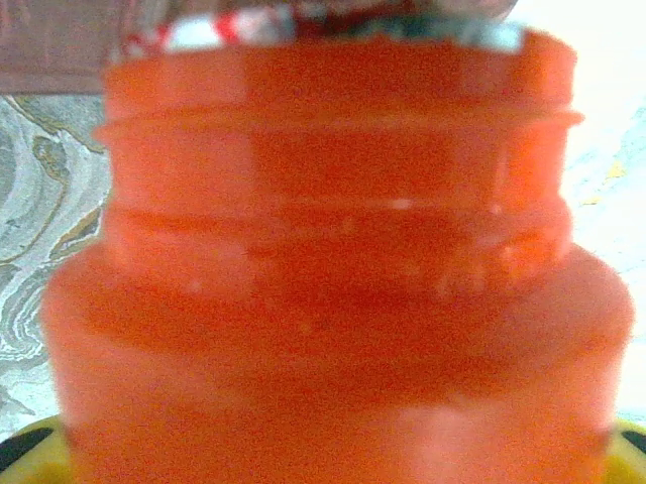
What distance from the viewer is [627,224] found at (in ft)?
0.309

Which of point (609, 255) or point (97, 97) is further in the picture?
point (609, 255)

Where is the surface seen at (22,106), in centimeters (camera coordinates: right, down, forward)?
(-6.0, -2.7, 7.6)

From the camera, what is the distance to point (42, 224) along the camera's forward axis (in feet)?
0.302

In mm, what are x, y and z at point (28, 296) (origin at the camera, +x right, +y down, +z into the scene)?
(-80, 15, 105)

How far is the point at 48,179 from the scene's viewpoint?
86 millimetres

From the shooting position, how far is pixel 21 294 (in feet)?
0.343

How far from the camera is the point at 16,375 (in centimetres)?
12.4

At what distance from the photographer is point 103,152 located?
0.082 m

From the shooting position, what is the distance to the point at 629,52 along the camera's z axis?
2.85 inches

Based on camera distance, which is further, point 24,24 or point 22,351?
point 22,351

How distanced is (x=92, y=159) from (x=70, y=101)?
0.012 metres

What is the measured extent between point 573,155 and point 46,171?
113 millimetres

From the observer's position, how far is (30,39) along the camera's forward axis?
0.070 m

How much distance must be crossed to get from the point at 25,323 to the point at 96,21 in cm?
8.7

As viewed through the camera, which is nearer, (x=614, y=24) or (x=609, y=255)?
(x=614, y=24)

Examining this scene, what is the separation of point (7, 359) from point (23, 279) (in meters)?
0.037

